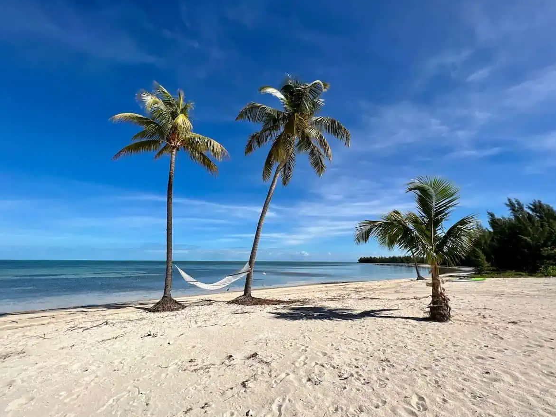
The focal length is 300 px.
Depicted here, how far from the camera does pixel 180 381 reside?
3.40 m

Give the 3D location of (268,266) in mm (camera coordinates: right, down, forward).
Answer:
(-2449, 14288, 73486)

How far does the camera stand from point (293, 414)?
2628 mm

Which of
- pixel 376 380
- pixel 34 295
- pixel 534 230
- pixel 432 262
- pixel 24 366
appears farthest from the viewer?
pixel 534 230

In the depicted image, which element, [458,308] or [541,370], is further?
[458,308]

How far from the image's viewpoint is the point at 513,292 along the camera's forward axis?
32.3 feet

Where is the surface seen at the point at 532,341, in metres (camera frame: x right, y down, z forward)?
(3.64, 1.90, 4.30)

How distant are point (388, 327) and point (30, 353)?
19.2 feet

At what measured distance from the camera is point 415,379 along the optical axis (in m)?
3.15

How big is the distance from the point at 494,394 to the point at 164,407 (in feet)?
10.1

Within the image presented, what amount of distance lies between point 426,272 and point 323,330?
144ft

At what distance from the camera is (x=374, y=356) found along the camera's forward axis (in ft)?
12.7

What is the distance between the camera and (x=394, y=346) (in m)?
4.26

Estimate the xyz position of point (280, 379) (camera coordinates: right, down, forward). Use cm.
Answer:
(3, 189, 331)

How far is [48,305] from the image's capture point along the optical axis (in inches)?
491

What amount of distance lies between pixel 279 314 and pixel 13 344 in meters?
5.11

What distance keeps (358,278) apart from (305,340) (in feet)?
87.0

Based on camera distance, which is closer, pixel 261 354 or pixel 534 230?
pixel 261 354

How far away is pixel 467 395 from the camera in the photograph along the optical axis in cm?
276

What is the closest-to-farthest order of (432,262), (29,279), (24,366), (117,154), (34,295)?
(24,366), (432,262), (117,154), (34,295), (29,279)

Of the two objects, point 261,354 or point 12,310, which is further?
point 12,310

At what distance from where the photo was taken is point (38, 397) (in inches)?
124

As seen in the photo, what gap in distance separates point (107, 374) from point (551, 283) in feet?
51.2
